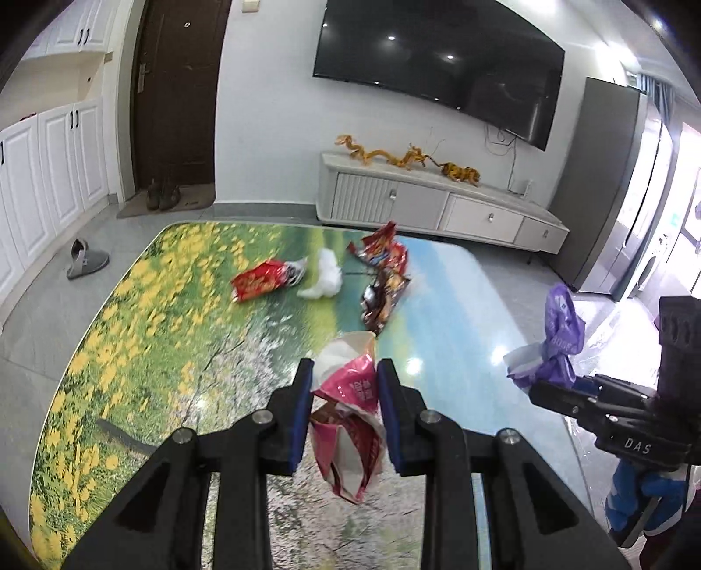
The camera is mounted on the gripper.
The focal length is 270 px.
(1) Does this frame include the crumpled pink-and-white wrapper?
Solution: Yes
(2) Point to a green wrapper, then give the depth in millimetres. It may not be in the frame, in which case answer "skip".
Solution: skip
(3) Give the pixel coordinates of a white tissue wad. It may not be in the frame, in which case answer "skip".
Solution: x=324, y=274
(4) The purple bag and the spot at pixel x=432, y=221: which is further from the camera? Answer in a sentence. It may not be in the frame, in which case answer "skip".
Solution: The spot at pixel x=432, y=221 is further.
